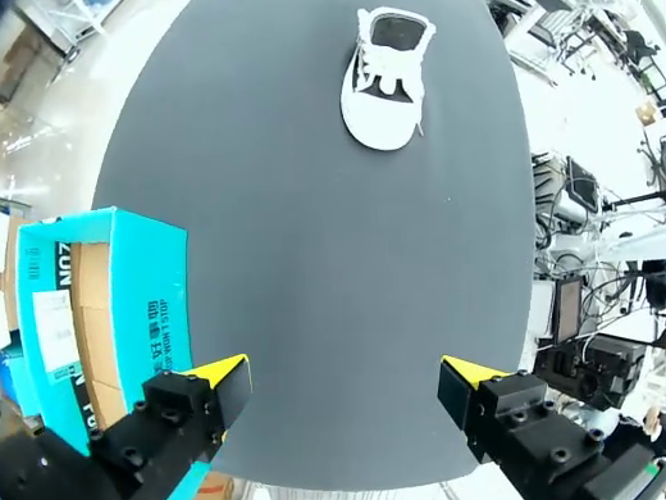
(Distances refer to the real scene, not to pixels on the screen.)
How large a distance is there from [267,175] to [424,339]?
28.5 centimetres

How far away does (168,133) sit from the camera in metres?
0.321

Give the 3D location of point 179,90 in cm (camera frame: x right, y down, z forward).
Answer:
(-24.6, -25.8, 32.7)

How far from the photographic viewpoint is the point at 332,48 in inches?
13.35

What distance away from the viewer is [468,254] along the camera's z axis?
0.324 meters

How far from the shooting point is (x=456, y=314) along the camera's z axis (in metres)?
0.319

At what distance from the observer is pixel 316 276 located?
0.315 meters

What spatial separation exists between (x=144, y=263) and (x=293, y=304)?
176mm

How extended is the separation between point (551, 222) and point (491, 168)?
1034mm

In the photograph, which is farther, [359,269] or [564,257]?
[564,257]

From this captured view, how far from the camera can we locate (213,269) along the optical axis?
311 millimetres

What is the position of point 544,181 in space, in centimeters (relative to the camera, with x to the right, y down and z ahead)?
(95.0, -33.0, 92.1)

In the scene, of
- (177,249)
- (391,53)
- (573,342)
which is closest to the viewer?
(391,53)

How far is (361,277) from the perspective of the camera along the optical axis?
317mm

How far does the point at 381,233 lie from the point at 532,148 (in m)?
1.523

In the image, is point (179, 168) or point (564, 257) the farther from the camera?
point (564, 257)

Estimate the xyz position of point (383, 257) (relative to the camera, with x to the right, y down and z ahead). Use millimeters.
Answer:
(60, 8, 320)

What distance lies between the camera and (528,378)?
0.210 ft

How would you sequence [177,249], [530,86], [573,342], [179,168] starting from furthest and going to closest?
[530,86]
[573,342]
[179,168]
[177,249]

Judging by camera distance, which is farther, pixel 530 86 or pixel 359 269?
pixel 530 86

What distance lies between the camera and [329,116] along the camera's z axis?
1.082 ft

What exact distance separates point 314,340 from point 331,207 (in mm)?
160

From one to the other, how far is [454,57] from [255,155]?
14.78 inches
